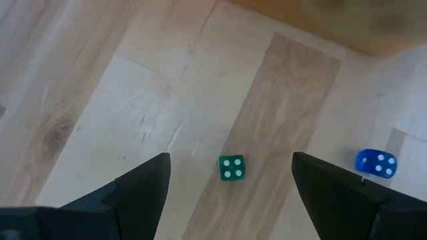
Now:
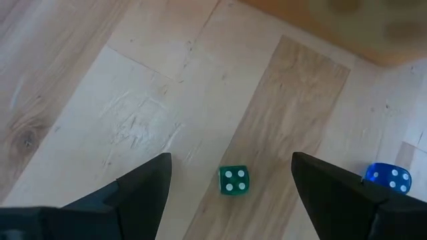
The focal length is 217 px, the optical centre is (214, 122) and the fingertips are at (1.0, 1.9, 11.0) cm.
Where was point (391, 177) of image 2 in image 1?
[377, 161]
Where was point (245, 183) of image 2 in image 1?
[242, 170]
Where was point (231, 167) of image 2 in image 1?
[230, 157]
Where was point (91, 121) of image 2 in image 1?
[107, 120]
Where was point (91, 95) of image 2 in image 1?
[105, 98]
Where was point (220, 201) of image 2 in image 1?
[221, 185]
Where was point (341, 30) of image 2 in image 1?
[330, 26]
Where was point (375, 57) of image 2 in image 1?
[366, 49]
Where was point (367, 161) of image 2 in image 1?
[357, 148]
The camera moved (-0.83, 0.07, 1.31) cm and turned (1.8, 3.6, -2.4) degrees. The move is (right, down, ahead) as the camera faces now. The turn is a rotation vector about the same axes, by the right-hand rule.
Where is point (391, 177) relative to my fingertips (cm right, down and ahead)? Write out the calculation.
Same point in image 1: (377, 161)
Lens distortion: small
Without the rotation = (377, 161) rotated by (-1.8, -3.6, 2.4) degrees = (356, 173)
Parallax in x = 356 − 391 = -35 px
Pixels from centre = 356 − 214 = 142 px
Depth = (focal length × move right − pixels from centre × move ahead) ÷ parallax = (217 × (-0.83) − 142 × 1.31) ÷ (-35) = (-180.11 − 186.02) ÷ (-35) = -366.13 ÷ (-35) = 10.5 cm
Right of the camera = (x − centre x) × depth ÷ focal length = (391 − 214) × 10.5 ÷ 217 = 8.6 cm
Down from the camera = (y − centre y) × depth ÷ focal length = (177 − 122) × 10.5 ÷ 217 = 2.7 cm
Offset = (right, down, depth) − fingertips = (8.6, 2.7, 10.5) − (1.0, 1.9, 11.0) = (7.6, 0.8, -0.5) cm
Between the fingers? no
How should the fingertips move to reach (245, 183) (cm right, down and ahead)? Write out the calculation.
Same point in image 1: (242, 170)
Lens distortion: small
Without the rotation = (242, 170) rotated by (-1.8, -3.6, 2.4) degrees = (226, 178)
Parallax in x = 226 − 245 = -19 px
Pixels from centre = 226 − 214 = 12 px
Depth = (focal length × move right − pixels from centre × move ahead) ÷ parallax = (217 × (-0.83) − 12 × 1.31) ÷ (-19) = (-180.11 − 15.72) ÷ (-19) = -195.83 ÷ (-19) = 10.3 cm
Right of the camera = (x − centre x) × depth ÷ focal length = (245 − 214) × 10.3 ÷ 217 = 1.5 cm
Down from the camera = (y − centre y) × depth ÷ focal length = (183 − 122) × 10.3 ÷ 217 = 2.9 cm
Offset = (right, down, depth) − fingertips = (1.5, 2.9, 10.3) − (1.0, 1.9, 11.0) = (0.5, 1.0, -0.7) cm
Between the fingers? yes
